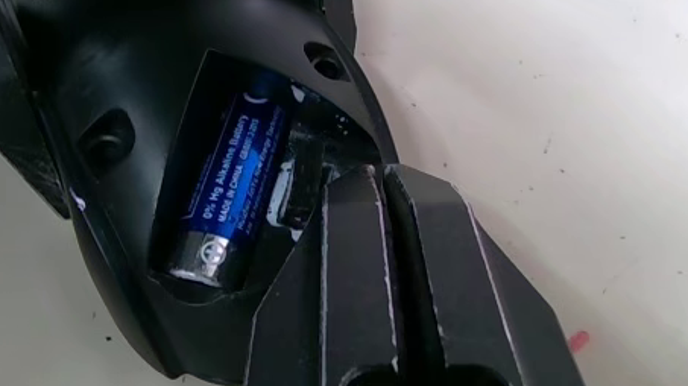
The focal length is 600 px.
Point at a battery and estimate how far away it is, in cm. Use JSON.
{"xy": [225, 213], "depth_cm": 10.3}
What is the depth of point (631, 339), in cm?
11.2
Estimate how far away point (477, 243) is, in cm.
7.0
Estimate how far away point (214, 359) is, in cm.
10.3
